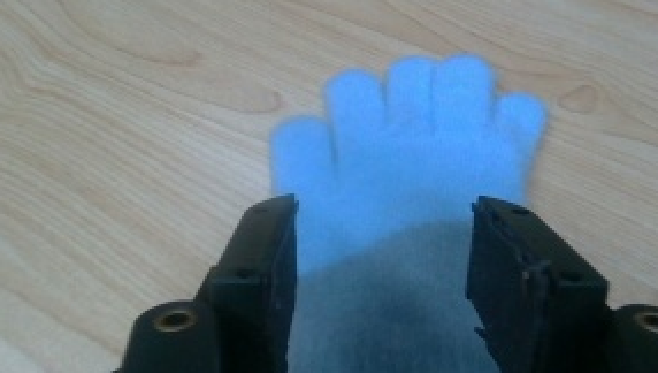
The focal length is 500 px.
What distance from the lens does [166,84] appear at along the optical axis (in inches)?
7.58

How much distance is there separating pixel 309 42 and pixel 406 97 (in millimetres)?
52

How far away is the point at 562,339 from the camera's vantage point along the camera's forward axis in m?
0.067

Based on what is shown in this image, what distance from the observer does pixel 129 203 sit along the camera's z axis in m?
0.165

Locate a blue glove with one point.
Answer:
(406, 229)

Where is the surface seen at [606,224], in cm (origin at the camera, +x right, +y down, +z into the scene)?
(8.4, 1.2, 15.0)

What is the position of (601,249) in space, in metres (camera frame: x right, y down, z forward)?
(0.081, 0.019, 0.146)

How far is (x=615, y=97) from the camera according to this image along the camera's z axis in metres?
0.176

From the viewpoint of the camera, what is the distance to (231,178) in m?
0.168

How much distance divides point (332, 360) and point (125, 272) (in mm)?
78

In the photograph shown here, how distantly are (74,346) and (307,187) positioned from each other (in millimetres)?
81

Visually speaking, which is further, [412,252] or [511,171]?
[511,171]

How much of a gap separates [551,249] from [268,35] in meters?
0.157

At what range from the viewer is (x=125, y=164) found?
173 mm

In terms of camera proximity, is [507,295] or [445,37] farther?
[445,37]

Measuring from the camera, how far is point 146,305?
0.145 metres

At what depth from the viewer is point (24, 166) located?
0.576ft

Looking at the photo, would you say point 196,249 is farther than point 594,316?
Yes
